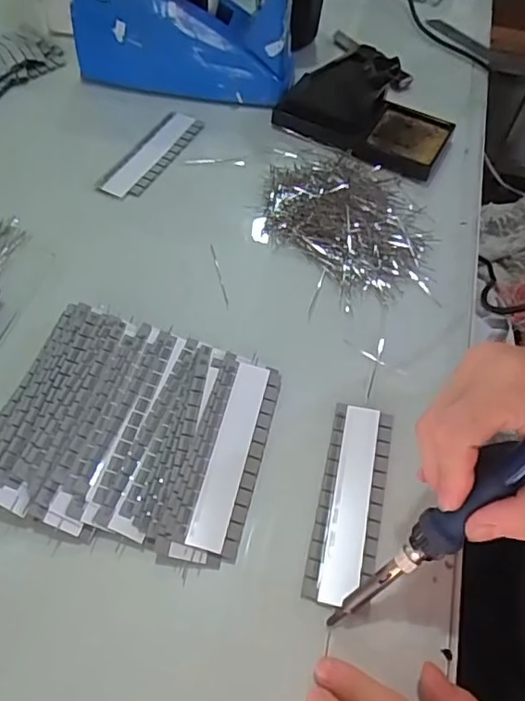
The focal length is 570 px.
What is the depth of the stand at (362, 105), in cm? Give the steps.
Endpoints: (294, 84), (447, 145)
True size ≈ 15.0 cm
Size in pixels = √((447 - 294)² + (145 - 84)²) = 165 px
Distance from the camera = focal length × true size / size in pixels = 570 × 15.0 / 165 = 51.8 cm
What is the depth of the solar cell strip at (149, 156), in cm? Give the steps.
Endpoints: (111, 196), (193, 117)
True size ≈ 10.4 cm
Size in pixels = √((193 - 111)² + (196 - 117)²) = 114 px
Distance from the camera = focal length × true size / size in pixels = 570 × 10.4 / 114 = 52.0 cm
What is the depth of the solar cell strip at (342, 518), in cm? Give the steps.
Endpoints: (372, 409), (332, 609)
True size ≈ 12.6 cm
Size in pixels = √((372 - 332)² + (609 - 409)²) = 204 px
Distance from the camera = focal length × true size / size in pixels = 570 × 12.6 / 204 = 35.2 cm
